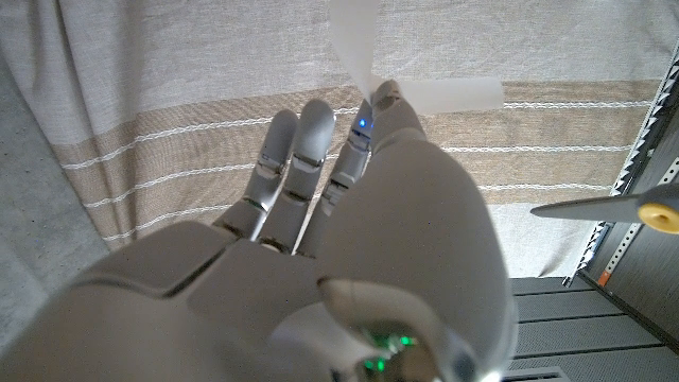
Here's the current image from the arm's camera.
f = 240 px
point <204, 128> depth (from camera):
61.3 cm
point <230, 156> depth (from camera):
64.7 cm
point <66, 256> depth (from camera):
63.6 cm
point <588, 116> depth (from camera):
64.9 cm
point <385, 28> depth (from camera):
55.1 cm
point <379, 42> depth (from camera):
56.1 cm
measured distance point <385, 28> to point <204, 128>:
50.7 cm
